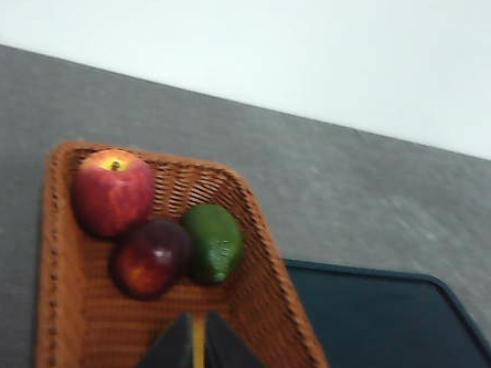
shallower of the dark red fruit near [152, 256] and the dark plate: The dark red fruit
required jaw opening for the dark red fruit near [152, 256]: 67 mm
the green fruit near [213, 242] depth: 418 mm
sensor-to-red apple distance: 404 mm
